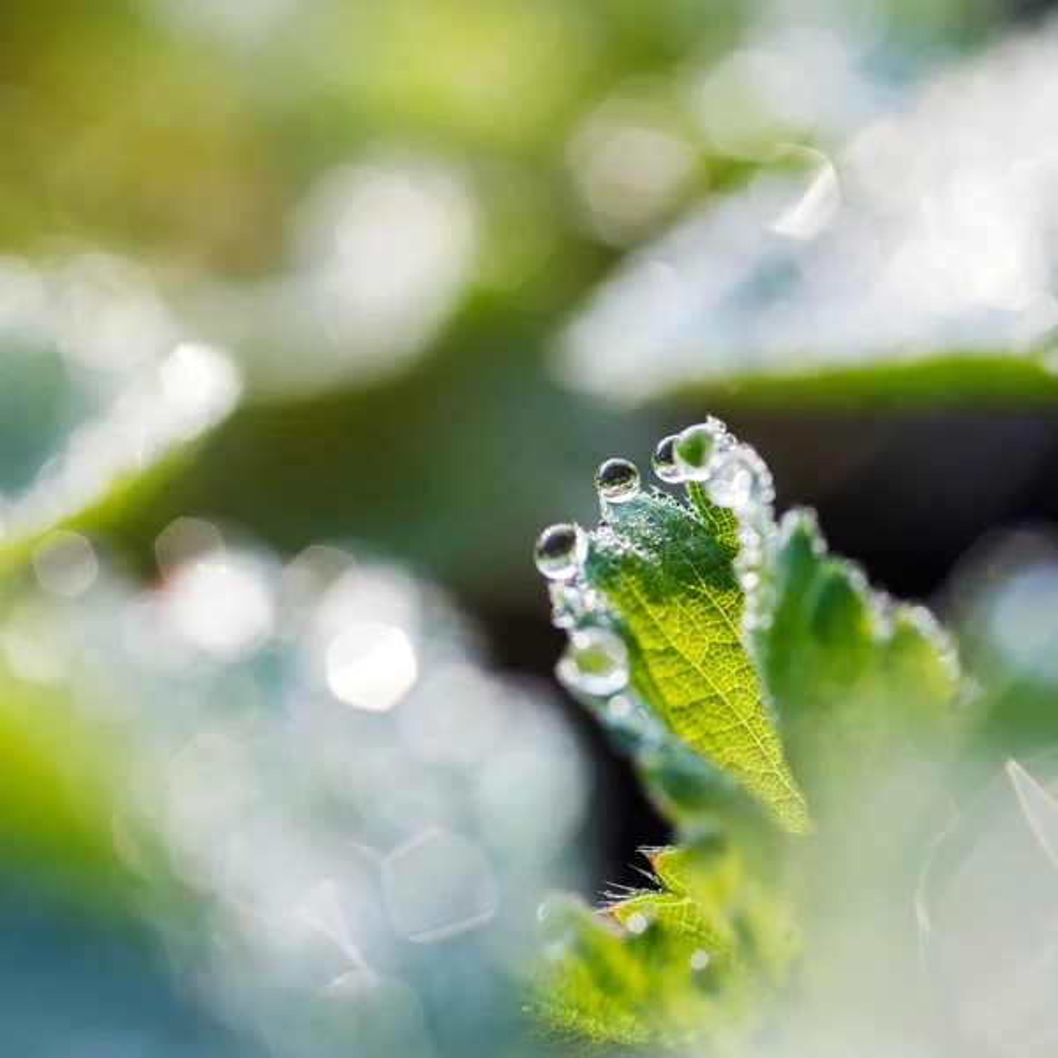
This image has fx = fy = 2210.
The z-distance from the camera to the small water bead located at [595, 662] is 0.062 m.
